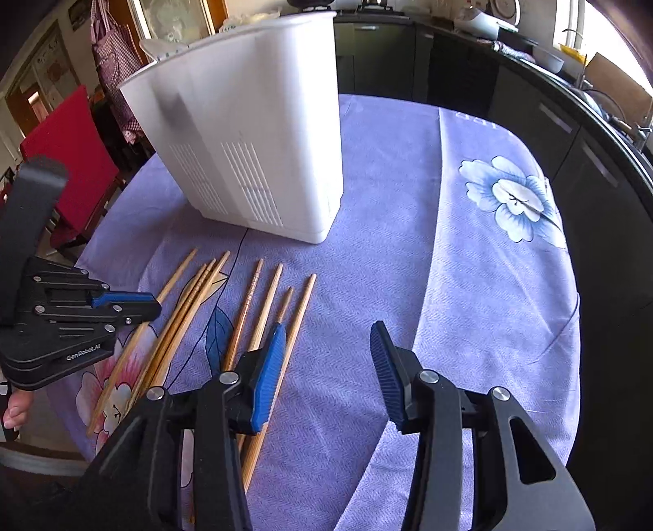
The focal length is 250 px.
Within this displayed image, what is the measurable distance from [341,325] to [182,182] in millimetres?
170

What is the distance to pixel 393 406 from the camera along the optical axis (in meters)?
0.076

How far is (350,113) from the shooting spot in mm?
298

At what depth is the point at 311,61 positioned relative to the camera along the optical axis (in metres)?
0.080

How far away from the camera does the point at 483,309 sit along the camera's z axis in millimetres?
156

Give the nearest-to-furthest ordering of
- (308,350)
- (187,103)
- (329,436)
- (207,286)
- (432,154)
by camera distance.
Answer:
(187,103), (329,436), (308,350), (207,286), (432,154)

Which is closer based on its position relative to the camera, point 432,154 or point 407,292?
point 407,292

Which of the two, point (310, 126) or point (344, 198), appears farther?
point (344, 198)

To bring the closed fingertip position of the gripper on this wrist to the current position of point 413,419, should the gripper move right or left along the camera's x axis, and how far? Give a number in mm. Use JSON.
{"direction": "right", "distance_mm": 26}

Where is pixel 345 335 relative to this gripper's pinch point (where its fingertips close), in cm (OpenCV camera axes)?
(1.3, 0.6, 3.0)

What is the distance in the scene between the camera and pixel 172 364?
15.8 cm

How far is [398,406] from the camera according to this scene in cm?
7.1

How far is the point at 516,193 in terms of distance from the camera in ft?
0.679

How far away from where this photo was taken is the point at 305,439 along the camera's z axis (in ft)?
0.424

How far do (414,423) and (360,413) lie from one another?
0.080 m

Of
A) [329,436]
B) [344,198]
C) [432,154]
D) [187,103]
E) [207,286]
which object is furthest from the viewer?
[432,154]

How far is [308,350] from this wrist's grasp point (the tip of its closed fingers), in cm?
3.4

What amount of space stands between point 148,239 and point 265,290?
0.524 ft

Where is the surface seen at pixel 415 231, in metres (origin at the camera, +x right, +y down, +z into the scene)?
(0.074, -0.031, 0.193)

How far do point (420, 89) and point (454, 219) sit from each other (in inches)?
61.00

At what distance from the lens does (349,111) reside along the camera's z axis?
0.302 meters

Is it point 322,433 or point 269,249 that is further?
point 269,249

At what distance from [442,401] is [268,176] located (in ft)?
0.455

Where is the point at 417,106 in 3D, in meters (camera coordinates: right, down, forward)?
(0.141, -0.248, 0.305)

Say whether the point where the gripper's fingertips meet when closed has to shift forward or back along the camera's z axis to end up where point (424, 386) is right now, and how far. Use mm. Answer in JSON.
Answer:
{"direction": "back", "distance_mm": 58}

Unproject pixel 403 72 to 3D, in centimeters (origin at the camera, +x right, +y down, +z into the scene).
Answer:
(50.8, -127.3, 118.8)

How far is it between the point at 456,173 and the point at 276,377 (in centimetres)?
25.0
